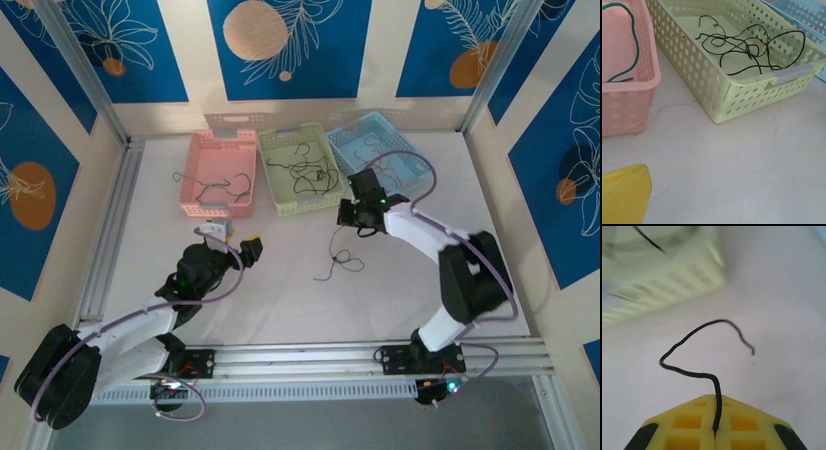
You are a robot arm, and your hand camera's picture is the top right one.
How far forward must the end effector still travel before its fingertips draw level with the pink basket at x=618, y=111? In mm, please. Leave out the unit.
112
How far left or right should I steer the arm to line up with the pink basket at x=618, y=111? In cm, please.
11.6 to the left
